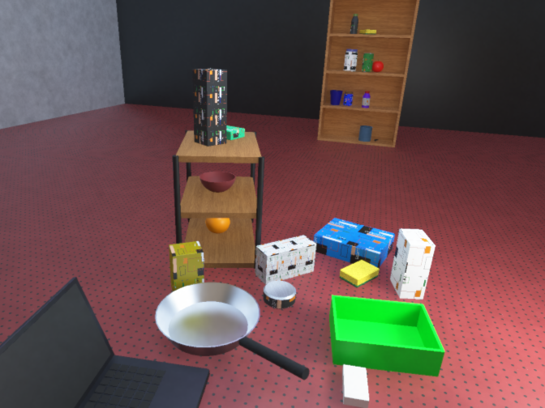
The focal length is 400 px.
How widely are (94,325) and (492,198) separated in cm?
178.0

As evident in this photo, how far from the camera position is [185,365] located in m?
0.794

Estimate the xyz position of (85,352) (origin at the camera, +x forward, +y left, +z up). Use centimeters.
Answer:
(72.9, 35.3, -28.1)

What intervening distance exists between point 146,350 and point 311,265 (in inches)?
20.77

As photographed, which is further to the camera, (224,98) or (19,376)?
(224,98)

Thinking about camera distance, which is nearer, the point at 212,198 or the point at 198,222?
the point at 212,198

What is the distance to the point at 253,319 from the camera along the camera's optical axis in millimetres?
923

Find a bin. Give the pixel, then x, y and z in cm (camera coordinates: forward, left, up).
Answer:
(384, 329), at (95.2, -26.3, -29.9)

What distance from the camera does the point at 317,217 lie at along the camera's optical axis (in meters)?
1.568

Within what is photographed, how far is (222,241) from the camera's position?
50.99 inches

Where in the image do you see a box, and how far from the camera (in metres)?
(186, 264), 0.994 metres

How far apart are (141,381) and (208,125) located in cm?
68.2

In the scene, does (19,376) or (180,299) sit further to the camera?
(180,299)

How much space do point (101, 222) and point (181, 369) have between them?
821 mm

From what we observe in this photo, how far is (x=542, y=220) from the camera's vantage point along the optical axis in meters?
1.658

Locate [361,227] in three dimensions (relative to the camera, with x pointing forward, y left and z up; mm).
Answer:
(1358, -300, -78)

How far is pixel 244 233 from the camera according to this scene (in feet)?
4.462

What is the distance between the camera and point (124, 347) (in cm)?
84.5

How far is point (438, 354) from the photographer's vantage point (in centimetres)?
80.9
